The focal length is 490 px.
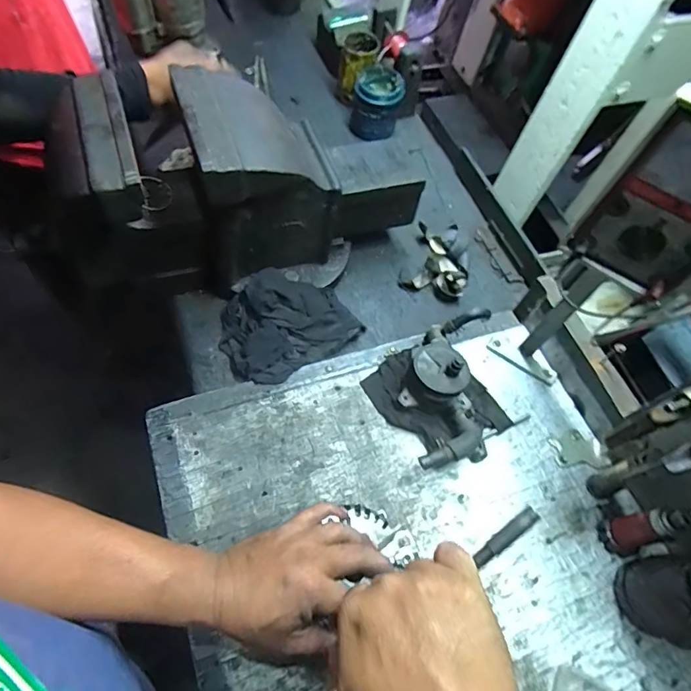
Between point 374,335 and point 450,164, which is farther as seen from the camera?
point 450,164

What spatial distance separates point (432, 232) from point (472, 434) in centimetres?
42.1

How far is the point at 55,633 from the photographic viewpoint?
330 mm

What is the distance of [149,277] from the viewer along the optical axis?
27.79 inches

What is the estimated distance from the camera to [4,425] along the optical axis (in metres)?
1.563

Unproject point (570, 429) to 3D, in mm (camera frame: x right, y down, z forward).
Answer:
(316, 120, 717)

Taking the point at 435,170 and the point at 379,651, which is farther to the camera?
the point at 435,170

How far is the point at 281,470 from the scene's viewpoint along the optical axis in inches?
24.51

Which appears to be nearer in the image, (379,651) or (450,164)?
(379,651)

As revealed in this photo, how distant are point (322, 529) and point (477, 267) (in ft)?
1.996

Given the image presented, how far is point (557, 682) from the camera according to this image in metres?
0.551

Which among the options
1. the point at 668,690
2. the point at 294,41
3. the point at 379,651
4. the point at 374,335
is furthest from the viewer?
the point at 294,41

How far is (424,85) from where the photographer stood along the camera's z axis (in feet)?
5.465

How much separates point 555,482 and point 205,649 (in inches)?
18.85

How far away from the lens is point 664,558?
1.873 feet

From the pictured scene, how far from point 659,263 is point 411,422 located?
333 millimetres

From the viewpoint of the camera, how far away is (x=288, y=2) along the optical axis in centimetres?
125.4

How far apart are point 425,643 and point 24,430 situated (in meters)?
1.730

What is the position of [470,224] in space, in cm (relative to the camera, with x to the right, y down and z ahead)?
(23.4, -22.9, 95.2)

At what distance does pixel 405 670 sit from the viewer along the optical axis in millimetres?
266

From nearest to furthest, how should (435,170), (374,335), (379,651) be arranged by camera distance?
(379,651) < (374,335) < (435,170)

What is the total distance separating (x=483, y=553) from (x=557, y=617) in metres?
0.365

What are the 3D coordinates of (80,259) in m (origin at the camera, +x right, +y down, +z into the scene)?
(-0.361, -0.117, 0.646)
